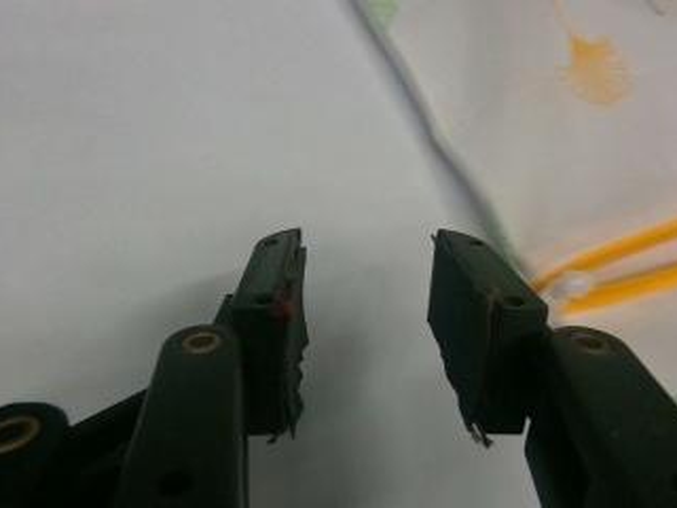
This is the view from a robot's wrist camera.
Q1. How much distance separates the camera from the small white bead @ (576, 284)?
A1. 14.6 cm

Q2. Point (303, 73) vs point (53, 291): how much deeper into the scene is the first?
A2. 5.2 cm

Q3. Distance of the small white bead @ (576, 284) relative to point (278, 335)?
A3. 11.0 cm

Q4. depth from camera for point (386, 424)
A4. 12.1 cm

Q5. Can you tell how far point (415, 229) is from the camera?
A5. 15.2 cm

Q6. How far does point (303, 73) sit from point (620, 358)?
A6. 14.9 cm

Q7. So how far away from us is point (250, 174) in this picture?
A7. 15.2 cm

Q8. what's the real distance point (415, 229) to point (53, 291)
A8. 10.9 cm

